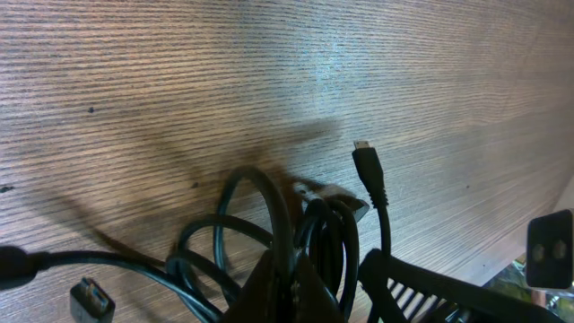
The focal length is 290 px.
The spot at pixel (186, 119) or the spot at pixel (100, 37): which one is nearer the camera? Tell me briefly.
Should be the spot at pixel (100, 37).
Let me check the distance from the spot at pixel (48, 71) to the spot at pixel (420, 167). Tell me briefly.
About 26.9 cm apart.
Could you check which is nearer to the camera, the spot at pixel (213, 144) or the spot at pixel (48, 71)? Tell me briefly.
Looks like the spot at pixel (48, 71).
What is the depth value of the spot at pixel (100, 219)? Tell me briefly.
13.4 cm.
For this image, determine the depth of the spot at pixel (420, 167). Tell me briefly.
26.9 cm or so.
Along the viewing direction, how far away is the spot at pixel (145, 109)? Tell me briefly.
The spot at pixel (145, 109) sits about 12.5 cm away.
